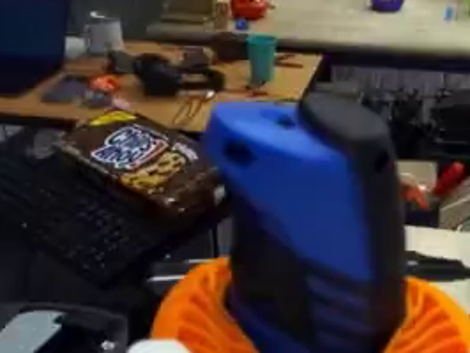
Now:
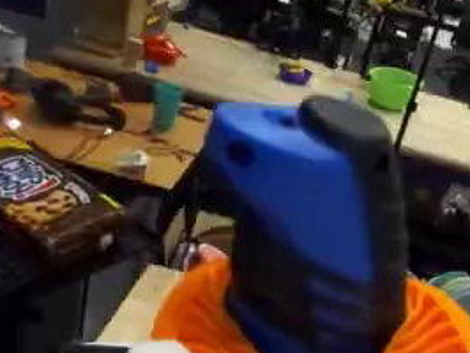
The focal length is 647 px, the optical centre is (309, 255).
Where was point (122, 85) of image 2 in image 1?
[217, 48]
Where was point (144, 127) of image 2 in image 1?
[243, 84]
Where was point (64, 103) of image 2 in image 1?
[164, 75]
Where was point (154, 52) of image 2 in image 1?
[242, 9]
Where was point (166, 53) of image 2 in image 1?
[255, 8]
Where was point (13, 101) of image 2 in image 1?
[118, 83]
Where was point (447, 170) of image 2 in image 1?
out of view
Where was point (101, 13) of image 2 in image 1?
out of view
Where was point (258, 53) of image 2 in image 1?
out of view
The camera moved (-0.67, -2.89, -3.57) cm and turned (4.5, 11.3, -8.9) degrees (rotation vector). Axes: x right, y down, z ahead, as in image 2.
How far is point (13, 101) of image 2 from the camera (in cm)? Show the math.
Same point in image 1: (118, 83)
Lens distortion: small
Corrected for the turn = (118, 83) rotated by (-4.5, -11.3, 8.9) degrees = (3, 86)
Parallax in y = 86 - 101 = -15 px
Pixels from centre = 86 - 255 = -169 px
Depth = (focal length * move down - pixels from centre * move ahead) / parallax = (647 * (-2.89) - (-169) * (-3.57)) / (-15) = (-1869.83 - 603.33) / (-15) = -2473.16 / (-15) = 164.9 cm
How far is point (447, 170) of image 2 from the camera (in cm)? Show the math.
Same point in image 1: out of view, so can't triangulate
Estimated depth ≈ 222.2 cm
